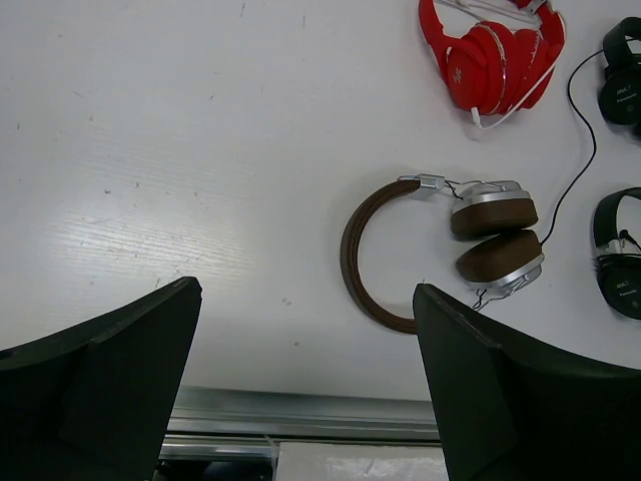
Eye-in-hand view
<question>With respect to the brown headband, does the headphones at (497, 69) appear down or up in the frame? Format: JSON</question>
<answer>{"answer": "up"}</answer>
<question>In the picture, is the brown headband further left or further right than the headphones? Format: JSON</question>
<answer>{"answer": "left"}</answer>
